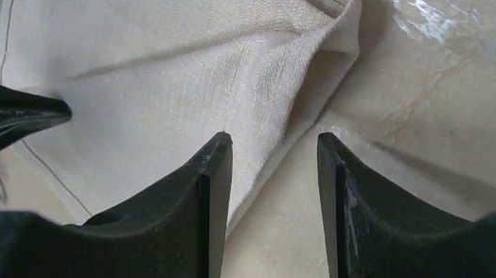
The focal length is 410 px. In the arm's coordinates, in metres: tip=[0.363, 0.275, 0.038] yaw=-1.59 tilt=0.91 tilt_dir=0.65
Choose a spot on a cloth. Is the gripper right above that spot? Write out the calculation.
Cloth: at (180, 15)
Going straight down, the gripper lands at: (308, 126)
Offset right in the image ≈ -0.077 m
Offset up in the image ≈ 0.043 m
Image right, in the arm's axes = (cos(yaw), sin(yaw)) = (cos(-1.59), sin(-1.59)) = (-0.019, -1.000)
Image up, in the arm's axes = (-sin(yaw), cos(yaw)) = (1.000, -0.019)
Move = offset right × image right + offset up × image up = -0.077 × (-0.019, -1.000) + 0.043 × (1.000, -0.019) = (0.044, 0.076) m
New position = tip + move = (0.363, 0.275) + (0.044, 0.076) = (0.407, 0.351) m
Distance to move = √(0.044² + 0.076²) = 0.088 m
Lined up (within 0.02 m)? 0.088 ≥ 0.02, so no
